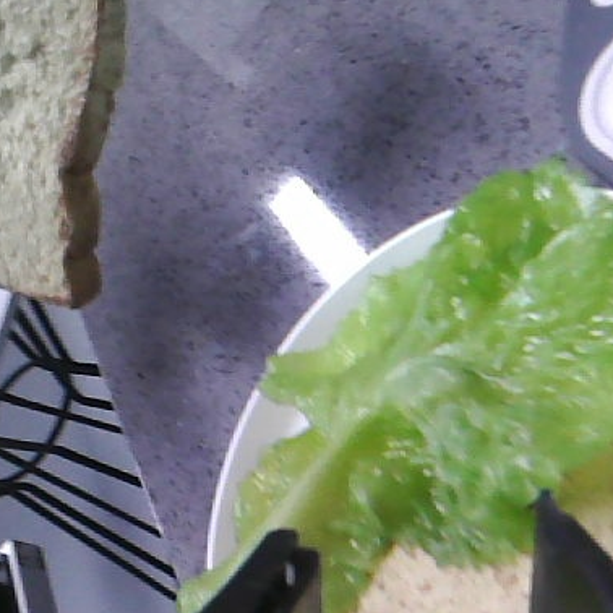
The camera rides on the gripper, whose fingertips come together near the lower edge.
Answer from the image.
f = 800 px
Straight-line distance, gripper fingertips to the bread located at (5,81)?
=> 193 millimeters
